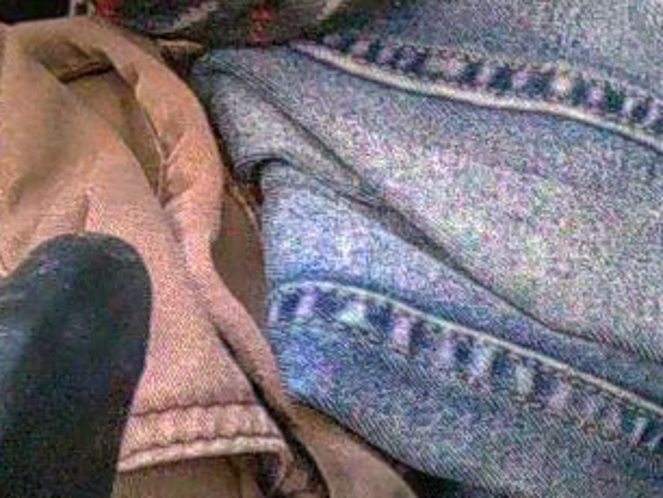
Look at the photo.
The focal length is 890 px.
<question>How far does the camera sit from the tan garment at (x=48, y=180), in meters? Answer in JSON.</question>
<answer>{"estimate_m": 0.159}</answer>
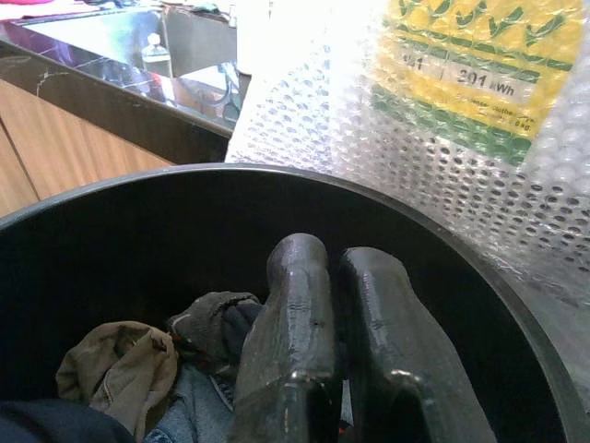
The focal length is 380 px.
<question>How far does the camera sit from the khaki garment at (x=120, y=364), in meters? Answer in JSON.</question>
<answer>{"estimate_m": 0.268}</answer>
